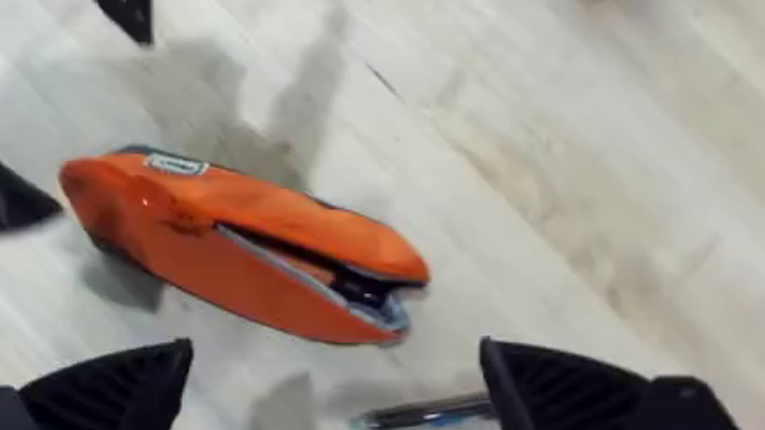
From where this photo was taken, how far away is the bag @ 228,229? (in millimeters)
about 350 millimeters
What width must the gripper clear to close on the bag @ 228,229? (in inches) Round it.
about 3 inches
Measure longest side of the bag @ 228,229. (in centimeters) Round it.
about 22 centimeters
